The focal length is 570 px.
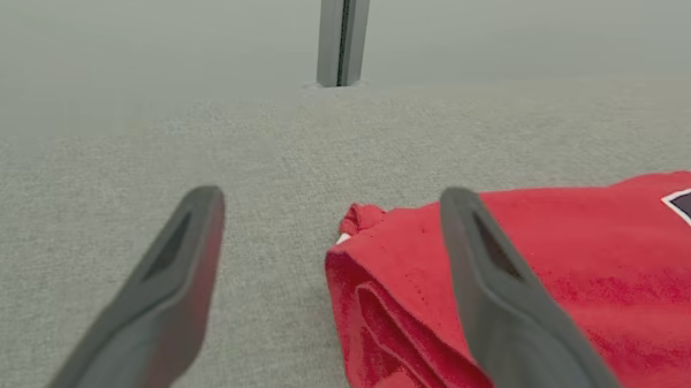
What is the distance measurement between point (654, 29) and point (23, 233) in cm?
91.7

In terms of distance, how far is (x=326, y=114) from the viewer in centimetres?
40.1

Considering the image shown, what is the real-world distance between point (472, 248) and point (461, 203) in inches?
0.47

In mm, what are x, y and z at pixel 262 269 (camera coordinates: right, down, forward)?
(-37, 34, 255)

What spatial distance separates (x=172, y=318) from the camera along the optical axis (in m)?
0.08

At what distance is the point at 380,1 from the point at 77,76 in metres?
0.39

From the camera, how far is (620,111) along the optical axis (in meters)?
0.44

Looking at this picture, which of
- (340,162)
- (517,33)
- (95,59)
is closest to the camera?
(340,162)

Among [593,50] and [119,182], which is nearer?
[119,182]

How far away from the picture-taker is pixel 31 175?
1.012ft

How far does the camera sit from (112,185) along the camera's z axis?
0.30 metres

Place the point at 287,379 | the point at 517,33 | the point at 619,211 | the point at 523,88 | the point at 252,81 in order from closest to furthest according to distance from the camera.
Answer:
1. the point at 287,379
2. the point at 619,211
3. the point at 523,88
4. the point at 252,81
5. the point at 517,33

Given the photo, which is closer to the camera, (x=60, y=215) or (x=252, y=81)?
(x=60, y=215)

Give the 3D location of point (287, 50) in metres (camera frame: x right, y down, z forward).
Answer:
(-0.076, -0.187, 0.730)

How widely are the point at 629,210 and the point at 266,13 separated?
55.3 centimetres

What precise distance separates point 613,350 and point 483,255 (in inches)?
4.81

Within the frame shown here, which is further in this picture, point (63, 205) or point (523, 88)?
point (523, 88)

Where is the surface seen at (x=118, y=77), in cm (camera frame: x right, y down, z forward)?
(-28.1, -14.3, 69.2)

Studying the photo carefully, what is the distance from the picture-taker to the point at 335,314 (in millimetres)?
228

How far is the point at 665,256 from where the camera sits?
0.22 metres

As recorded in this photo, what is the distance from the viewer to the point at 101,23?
2.133 feet

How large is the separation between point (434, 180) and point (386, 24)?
1.569ft

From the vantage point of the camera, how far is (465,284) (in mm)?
90
